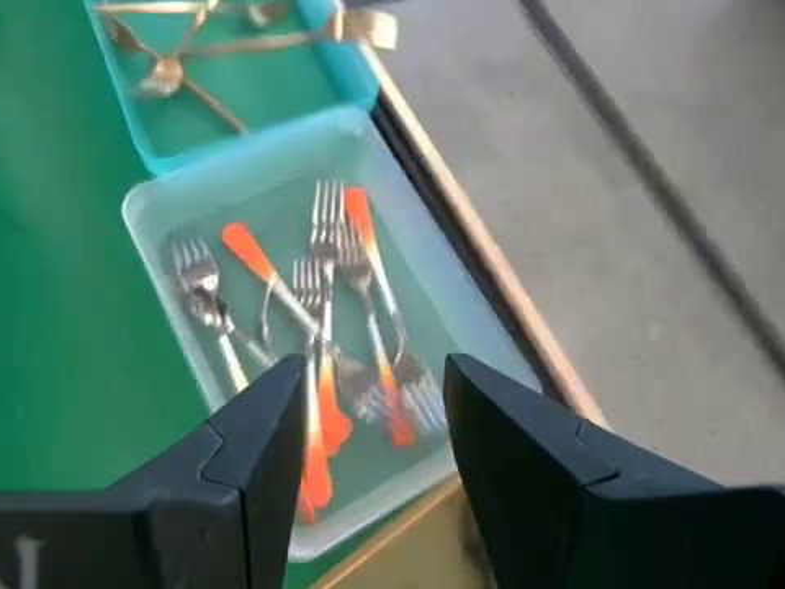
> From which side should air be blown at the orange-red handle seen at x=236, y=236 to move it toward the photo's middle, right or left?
left
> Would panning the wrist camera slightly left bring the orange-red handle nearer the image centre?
yes
